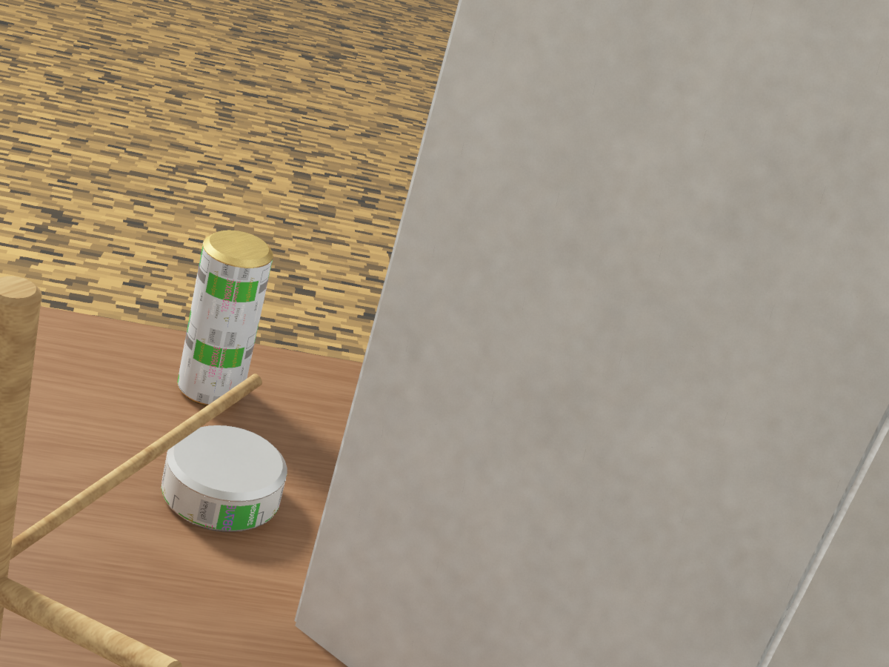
As the crow flies, the point at x=184, y=325 to the can at x=224, y=479 is 1.86 m.
The segment joining the point at x=363, y=187 and the point at x=398, y=138 has a length of 0.42 m.
Along the camera's viewing axis, the point at x=184, y=436 is 0.58 m out.
Looking through the camera, the can at x=224, y=479 is about 0.91 m away.
The direct distance between the point at x=190, y=327 and the point at x=184, y=436 works out to 0.45 m.
The picture puts the point at x=227, y=172 at a depth of 3.41 m.
The distance from the point at x=681, y=158 to the point at x=227, y=172 is 2.91 m.
The picture puts the point at x=398, y=138 at a depth of 3.92 m.
